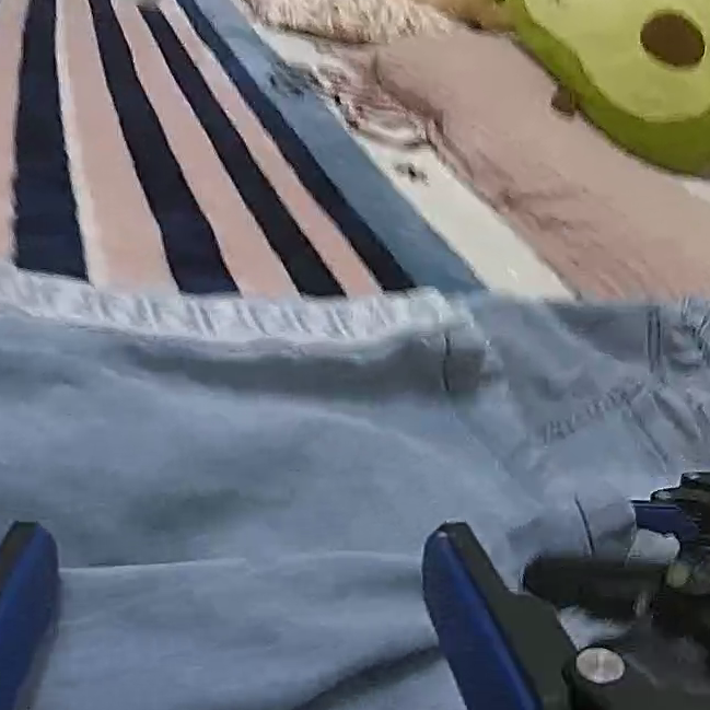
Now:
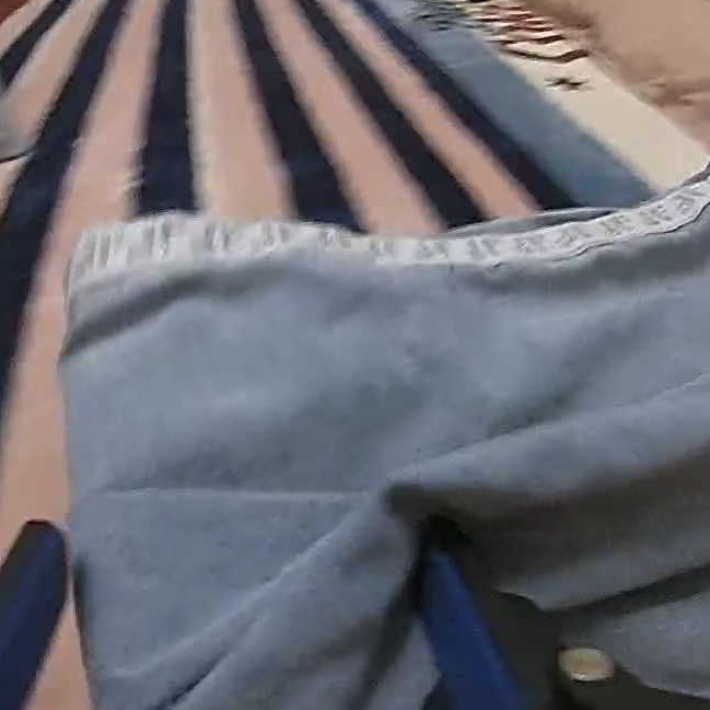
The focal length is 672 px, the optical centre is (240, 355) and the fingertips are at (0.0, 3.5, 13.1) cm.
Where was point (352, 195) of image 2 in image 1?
[228, 264]
